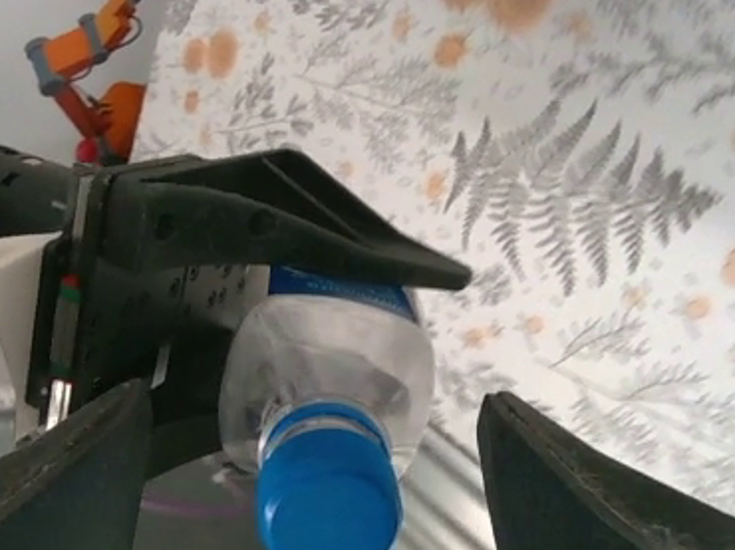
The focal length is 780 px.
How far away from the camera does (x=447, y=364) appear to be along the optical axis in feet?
1.575

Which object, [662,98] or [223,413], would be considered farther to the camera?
[662,98]

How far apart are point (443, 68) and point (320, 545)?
1.232 ft

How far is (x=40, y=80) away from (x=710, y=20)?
581 millimetres

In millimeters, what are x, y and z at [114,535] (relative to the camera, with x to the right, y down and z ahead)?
(-40, 41, 119)

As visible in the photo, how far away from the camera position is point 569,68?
425 mm

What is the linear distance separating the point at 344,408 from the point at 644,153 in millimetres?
279

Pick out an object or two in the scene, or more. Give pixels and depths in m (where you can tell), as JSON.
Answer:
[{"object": "clear plastic bottle", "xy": [324, 364]}, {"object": "round blue plastic cap", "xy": [326, 503], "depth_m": 0.155}]

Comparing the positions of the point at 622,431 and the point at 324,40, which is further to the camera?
the point at 324,40

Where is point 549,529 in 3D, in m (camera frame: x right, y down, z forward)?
(0.024, 0.034, 0.104)

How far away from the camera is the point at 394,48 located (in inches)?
20.10

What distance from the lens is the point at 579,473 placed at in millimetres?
100

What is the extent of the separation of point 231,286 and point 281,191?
1.70 inches

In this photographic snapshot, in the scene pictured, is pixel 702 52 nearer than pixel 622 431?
Yes

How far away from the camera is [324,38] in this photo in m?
0.555

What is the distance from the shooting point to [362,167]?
1.740ft

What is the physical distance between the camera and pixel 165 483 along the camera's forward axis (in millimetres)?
700

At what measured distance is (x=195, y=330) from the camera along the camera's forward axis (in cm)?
26.4
